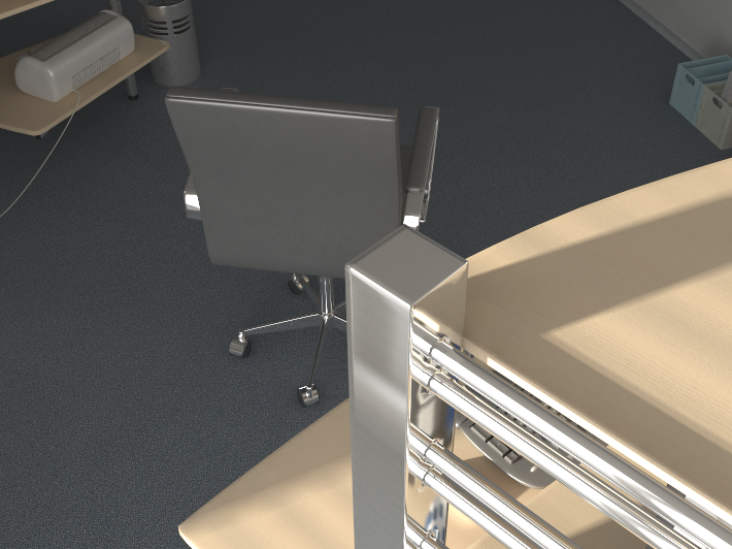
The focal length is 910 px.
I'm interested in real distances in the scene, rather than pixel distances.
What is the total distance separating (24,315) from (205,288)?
1.81ft

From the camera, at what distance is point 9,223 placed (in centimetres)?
326

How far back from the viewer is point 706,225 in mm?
914

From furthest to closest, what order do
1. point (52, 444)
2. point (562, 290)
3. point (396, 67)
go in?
1. point (396, 67)
2. point (52, 444)
3. point (562, 290)

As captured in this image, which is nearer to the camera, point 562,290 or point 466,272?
point 466,272

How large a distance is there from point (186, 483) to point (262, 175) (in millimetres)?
885

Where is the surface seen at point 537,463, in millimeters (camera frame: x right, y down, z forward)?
(139, 153, 740)

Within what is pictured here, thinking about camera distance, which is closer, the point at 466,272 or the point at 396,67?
the point at 466,272

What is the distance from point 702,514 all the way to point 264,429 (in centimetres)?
202

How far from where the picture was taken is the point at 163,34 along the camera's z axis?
13.0 ft

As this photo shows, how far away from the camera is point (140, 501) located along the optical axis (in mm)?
2423

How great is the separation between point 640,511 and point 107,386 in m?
2.23

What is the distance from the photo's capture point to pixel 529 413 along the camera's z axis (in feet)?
2.35

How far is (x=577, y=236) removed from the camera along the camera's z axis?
904 millimetres

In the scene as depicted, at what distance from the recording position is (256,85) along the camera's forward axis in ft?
12.9

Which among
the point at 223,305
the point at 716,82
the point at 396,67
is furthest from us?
the point at 396,67

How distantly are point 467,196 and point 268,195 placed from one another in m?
1.35

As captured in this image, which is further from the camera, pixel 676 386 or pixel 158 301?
pixel 158 301

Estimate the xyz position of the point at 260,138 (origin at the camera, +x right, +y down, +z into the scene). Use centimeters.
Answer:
(-23, -29, 196)

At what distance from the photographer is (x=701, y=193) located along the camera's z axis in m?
0.95

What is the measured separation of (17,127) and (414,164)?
165 cm

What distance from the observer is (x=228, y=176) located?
6.92ft

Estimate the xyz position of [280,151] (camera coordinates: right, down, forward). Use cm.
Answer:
(-18, -27, 199)
